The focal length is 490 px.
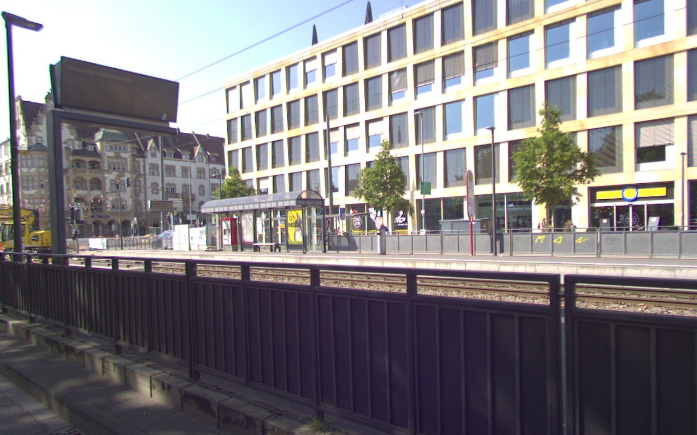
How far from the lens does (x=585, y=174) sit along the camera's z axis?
27979 millimetres

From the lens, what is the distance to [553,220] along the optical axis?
2810 cm

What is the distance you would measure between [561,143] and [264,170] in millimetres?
35718

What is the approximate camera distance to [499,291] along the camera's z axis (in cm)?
1212

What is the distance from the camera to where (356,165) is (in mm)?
46019

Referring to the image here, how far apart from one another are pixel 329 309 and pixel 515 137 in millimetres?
32385

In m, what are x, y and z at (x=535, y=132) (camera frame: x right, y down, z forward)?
(13.13, -5.82, 34.88)

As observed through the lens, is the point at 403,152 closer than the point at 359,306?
No

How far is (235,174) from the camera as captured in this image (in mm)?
48151

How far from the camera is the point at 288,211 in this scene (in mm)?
25332

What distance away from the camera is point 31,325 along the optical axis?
6561 mm

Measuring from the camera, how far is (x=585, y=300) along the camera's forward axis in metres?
9.71

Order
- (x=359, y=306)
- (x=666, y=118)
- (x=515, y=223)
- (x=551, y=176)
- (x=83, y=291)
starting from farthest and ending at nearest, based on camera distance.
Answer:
(x=515, y=223) → (x=666, y=118) → (x=551, y=176) → (x=359, y=306) → (x=83, y=291)

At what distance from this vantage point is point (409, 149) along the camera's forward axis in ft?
138

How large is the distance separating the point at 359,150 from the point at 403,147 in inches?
195

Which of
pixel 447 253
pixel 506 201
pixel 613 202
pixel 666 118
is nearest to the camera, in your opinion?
pixel 447 253

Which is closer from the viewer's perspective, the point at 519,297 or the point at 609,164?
the point at 519,297

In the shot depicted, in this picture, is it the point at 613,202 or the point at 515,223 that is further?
the point at 515,223

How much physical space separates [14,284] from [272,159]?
158 feet

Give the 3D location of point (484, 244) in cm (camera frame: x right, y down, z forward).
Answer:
(505, 98, 1819)

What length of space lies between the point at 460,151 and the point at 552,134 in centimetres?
1163

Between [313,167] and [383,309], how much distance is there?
4381 cm

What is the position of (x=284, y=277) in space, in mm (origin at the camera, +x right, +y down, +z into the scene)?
(-2055, 1882, 15515)
